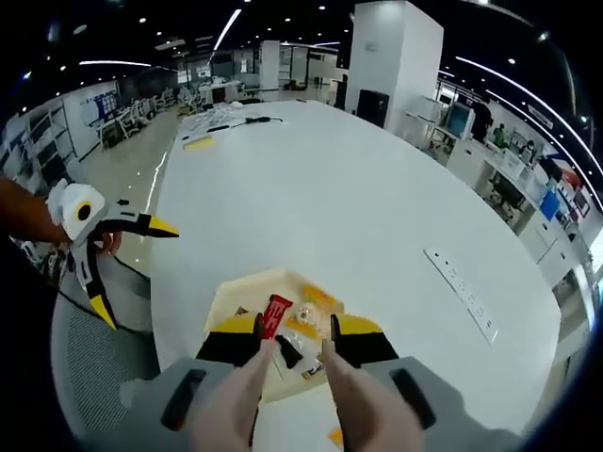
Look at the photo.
Prompt: Along the viewing direction, how far away is the surface at (x=453, y=305)?
Response: 294 mm

Prompt: From where the camera stands, is the surface at (x=312, y=63) or the surface at (x=171, y=209) closer?
Response: The surface at (x=171, y=209)

Prompt: What's the z-distance of the surface at (x=355, y=202) from the camera?
Response: 499 mm

Prompt: Is it more than 800 mm from the camera to the surface at (x=251, y=292)? Return a boolean.
Response: False

Prompt: Find the distance between the surface at (x=390, y=271) and the camera.
Response: 356 mm

Prompt: Is the surface at (x=246, y=272) out past 200 mm from the camera? Return a boolean.
Response: True

